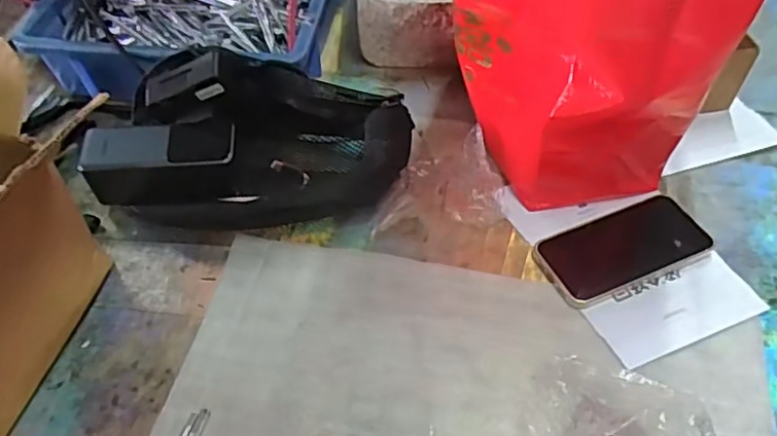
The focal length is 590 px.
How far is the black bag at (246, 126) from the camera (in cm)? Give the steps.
Edges: (87, 131), (381, 199)
True span ≈ 27.6 cm
Span in the image = √((381 - 87)² + (199 - 131)²) = 302 px
Depth = focal length × true span / span in the image = 590 × 27.6 / 302 = 53.9 cm
